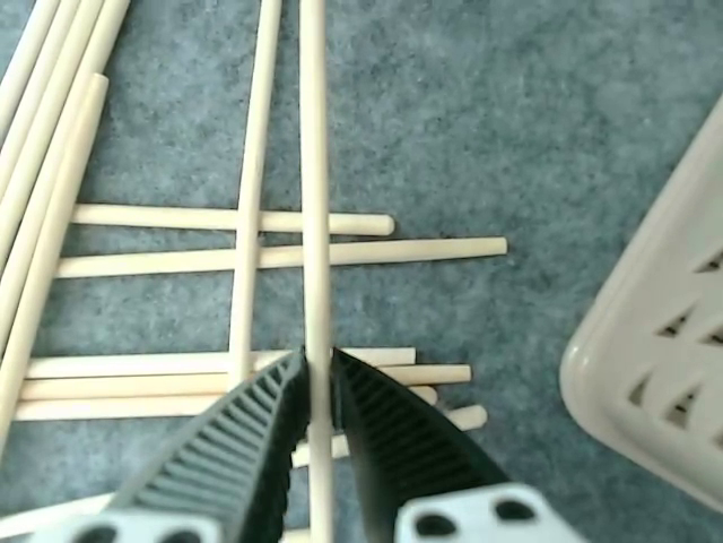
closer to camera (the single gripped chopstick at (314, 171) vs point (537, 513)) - point (537, 513)
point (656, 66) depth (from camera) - 140 mm
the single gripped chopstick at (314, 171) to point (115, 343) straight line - 75 mm
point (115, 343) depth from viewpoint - 144 mm
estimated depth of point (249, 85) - 144 mm
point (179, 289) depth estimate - 143 mm
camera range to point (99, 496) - 143 mm
